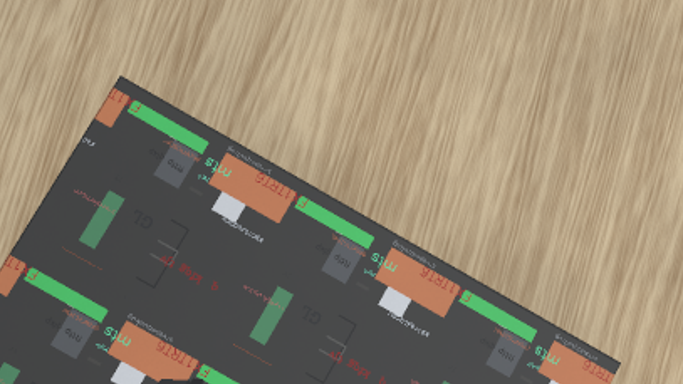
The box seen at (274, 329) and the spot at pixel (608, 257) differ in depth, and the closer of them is the box seen at (274, 329).
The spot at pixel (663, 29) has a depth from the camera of 33.2 cm.
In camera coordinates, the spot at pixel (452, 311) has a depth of 24.3 cm.
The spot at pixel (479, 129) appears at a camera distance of 32.3 cm.
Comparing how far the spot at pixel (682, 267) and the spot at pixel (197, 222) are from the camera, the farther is the spot at pixel (682, 267).
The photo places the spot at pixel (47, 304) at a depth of 23.5 cm.
